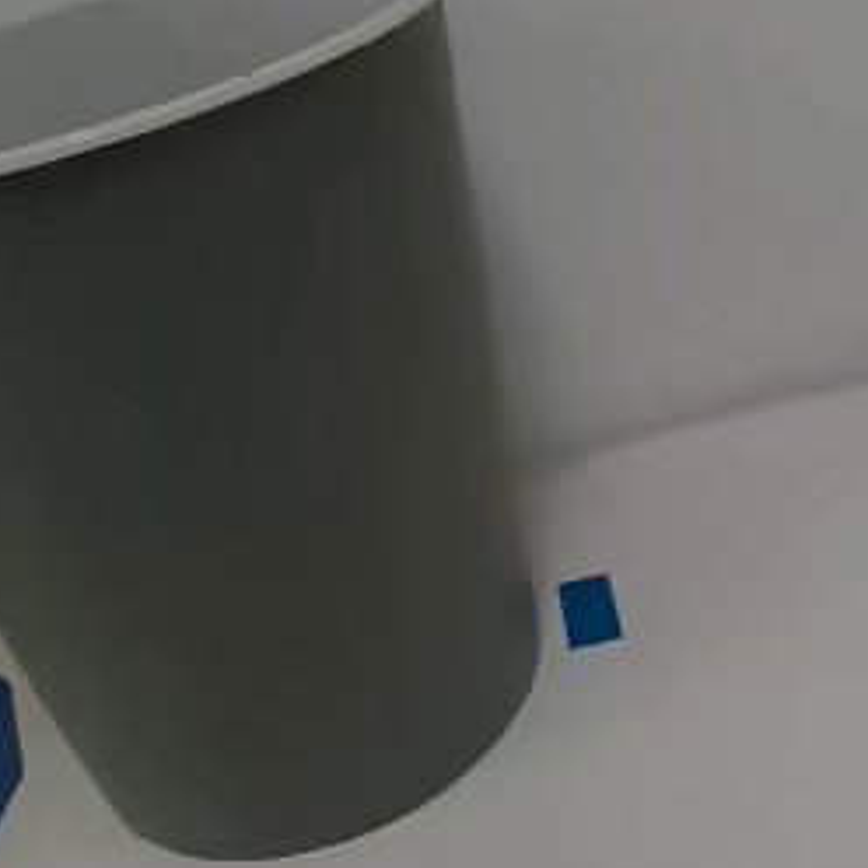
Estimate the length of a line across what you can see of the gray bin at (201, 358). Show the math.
True size ~ 28.1 cm
Opposite edges: (57, 9), (227, 857)
Apparent size = sqrt((227 - 57)**2 + (857 - 9)**2) = 865 px
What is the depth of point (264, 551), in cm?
35.4
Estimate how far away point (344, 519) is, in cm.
36.2
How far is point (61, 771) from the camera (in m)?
0.464
